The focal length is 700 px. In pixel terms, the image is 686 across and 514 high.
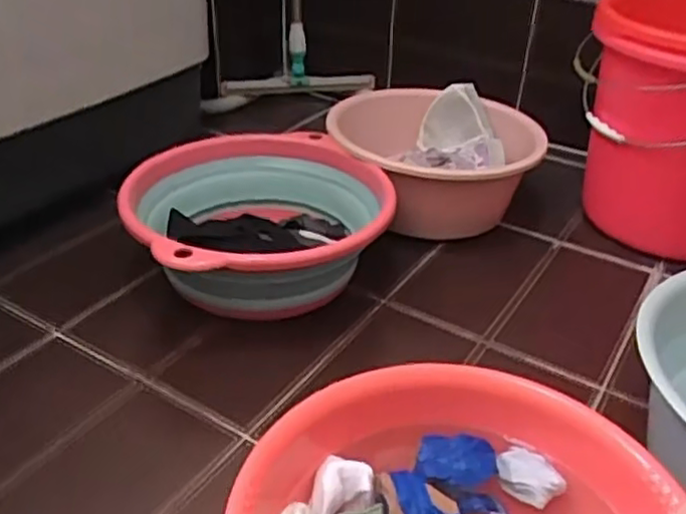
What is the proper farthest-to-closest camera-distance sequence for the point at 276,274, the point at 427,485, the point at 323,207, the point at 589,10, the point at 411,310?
1. the point at 589,10
2. the point at 323,207
3. the point at 411,310
4. the point at 276,274
5. the point at 427,485

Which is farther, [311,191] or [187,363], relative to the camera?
[311,191]

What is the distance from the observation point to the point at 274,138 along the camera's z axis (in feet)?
3.504

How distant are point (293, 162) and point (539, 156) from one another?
37.4 centimetres

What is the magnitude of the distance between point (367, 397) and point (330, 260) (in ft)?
0.723

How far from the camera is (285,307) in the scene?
88.0 cm

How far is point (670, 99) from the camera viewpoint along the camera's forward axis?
3.000ft

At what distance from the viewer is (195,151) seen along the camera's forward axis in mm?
1030

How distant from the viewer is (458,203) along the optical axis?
3.459 feet

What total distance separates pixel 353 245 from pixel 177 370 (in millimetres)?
270

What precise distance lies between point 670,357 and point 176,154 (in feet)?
2.303

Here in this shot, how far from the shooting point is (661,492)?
1.858 feet

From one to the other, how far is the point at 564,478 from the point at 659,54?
23.75 inches

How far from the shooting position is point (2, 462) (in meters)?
0.935

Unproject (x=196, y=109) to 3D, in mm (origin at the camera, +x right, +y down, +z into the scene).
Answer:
(-296, -297, 1413)

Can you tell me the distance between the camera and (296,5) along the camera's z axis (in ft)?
5.861

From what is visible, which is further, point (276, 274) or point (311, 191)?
point (311, 191)

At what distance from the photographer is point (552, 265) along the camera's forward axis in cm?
104.3

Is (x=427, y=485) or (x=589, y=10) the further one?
(x=589, y=10)

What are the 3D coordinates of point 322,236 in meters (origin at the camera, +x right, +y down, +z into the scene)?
(-0.029, -0.030, 1.020)

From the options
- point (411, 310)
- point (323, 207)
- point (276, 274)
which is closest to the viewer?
point (276, 274)

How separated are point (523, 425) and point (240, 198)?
590 millimetres

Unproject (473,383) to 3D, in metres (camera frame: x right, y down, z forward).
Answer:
(0.124, 0.120, 0.664)
